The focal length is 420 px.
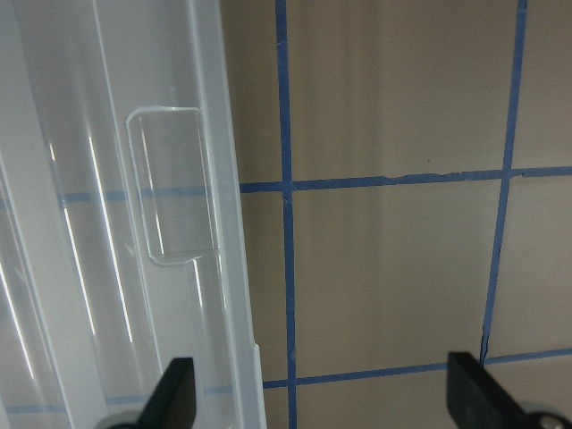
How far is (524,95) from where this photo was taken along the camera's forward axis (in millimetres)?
425

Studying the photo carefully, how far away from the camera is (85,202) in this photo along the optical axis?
406mm

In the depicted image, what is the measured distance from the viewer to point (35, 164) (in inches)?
15.35

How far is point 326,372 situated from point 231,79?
348 millimetres

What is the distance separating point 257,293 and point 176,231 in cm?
11.1

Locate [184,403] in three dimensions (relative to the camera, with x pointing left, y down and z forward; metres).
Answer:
(0.032, 0.059, 0.131)

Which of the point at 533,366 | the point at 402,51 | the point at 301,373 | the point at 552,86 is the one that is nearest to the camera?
the point at 402,51

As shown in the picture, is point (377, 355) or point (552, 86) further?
point (377, 355)

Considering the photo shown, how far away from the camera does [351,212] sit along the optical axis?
0.441m

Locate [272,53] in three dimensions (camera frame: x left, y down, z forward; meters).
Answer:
(0.015, -0.150, 0.385)

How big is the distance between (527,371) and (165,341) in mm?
455

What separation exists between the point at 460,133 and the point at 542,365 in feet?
1.098

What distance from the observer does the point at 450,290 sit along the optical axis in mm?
485

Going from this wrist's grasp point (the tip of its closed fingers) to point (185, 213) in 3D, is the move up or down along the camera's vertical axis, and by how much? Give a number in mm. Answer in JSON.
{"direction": "up", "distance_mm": 59}

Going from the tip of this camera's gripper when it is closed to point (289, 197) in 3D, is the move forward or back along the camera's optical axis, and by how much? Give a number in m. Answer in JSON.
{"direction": "forward", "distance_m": 0.268}

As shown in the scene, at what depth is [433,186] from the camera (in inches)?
17.45

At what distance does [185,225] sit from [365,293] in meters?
0.214

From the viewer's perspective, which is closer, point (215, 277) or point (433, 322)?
point (215, 277)

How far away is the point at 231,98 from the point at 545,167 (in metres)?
0.345

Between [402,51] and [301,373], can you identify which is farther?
[301,373]

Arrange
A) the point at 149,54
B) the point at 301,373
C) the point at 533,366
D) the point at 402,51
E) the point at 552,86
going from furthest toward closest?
the point at 533,366, the point at 301,373, the point at 552,86, the point at 402,51, the point at 149,54

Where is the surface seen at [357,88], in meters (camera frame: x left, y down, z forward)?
(-0.068, -0.122, 0.404)

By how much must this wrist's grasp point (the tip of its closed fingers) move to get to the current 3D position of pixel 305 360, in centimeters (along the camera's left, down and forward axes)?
(-0.9, 11.4, 33.0)

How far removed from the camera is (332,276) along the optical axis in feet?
1.513

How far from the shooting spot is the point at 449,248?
46.8 cm

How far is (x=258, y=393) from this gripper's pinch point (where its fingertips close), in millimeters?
110

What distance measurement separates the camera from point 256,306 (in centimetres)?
46.1
